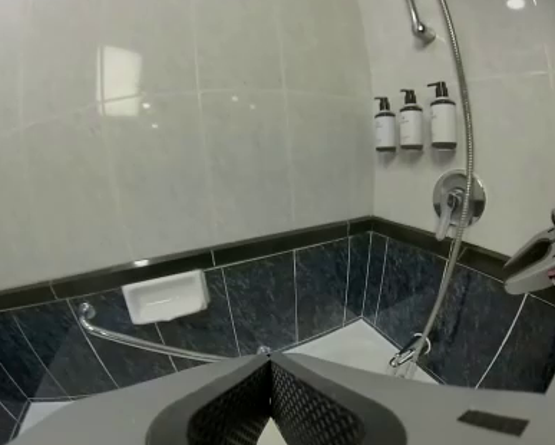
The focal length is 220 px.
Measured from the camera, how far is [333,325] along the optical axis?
843 millimetres

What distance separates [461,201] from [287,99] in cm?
52.0

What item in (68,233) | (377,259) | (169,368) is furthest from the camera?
(377,259)

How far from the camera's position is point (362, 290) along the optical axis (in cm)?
86.3

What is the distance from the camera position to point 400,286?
2.273 feet

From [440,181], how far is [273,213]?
0.475m

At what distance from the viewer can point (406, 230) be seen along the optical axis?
0.649 m

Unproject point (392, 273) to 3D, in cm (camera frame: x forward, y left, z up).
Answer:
(72.7, -42.0, -17.9)

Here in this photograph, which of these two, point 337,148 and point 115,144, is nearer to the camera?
point 115,144

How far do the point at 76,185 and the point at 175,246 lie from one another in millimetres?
294

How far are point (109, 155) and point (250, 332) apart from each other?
26.40 inches

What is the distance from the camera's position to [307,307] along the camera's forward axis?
760 millimetres

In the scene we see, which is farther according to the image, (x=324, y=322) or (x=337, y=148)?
(x=324, y=322)

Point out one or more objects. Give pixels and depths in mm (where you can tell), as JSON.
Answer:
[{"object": "braided metal hose", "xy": [469, 137]}, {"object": "round chrome valve", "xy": [458, 197], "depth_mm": 441}, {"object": "pale tiled wall", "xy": [243, 96], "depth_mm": 525}, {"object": "chrome bar", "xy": [410, 5]}]

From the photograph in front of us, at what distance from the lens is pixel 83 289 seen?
1.454 ft

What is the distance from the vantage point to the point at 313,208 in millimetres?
676

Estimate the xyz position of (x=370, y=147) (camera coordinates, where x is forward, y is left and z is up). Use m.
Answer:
(0.718, -0.325, 0.267)

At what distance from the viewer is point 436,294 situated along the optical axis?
55.9cm
